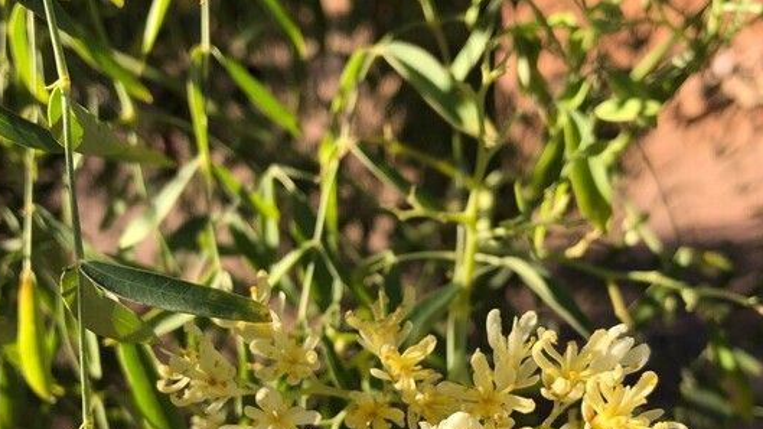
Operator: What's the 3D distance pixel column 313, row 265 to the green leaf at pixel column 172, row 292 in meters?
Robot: 0.094
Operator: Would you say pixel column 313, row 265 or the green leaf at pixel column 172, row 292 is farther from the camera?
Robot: pixel column 313, row 265
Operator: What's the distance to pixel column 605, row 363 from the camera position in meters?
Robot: 0.275
